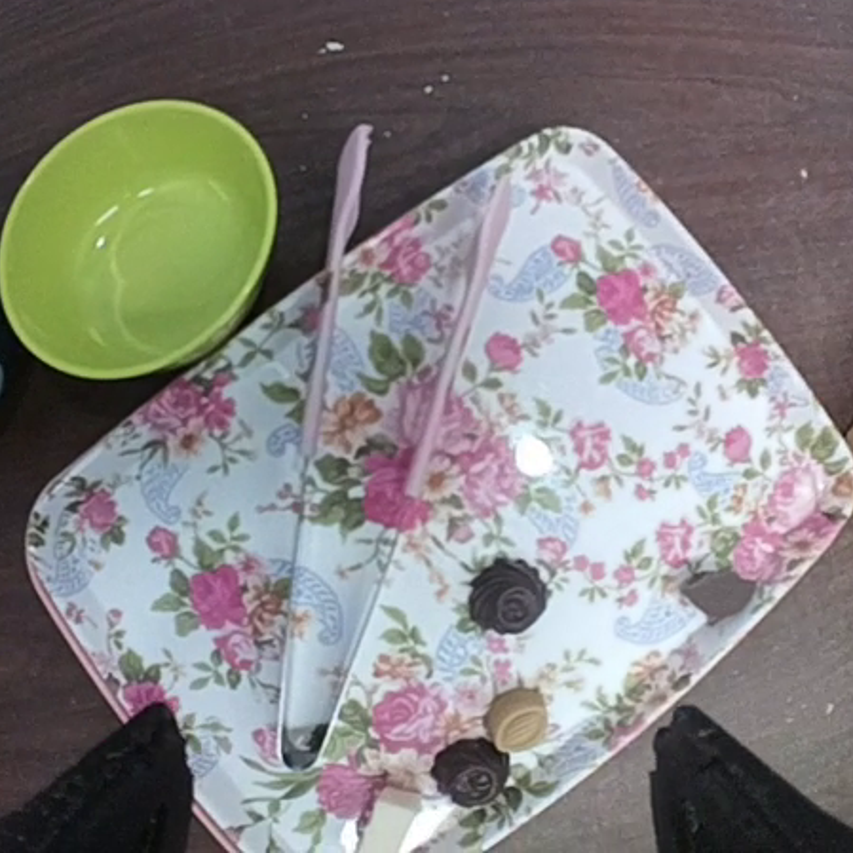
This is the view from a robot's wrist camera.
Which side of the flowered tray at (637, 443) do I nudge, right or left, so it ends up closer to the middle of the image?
right
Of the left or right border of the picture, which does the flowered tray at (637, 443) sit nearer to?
right
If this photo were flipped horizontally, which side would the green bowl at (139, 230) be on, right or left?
right
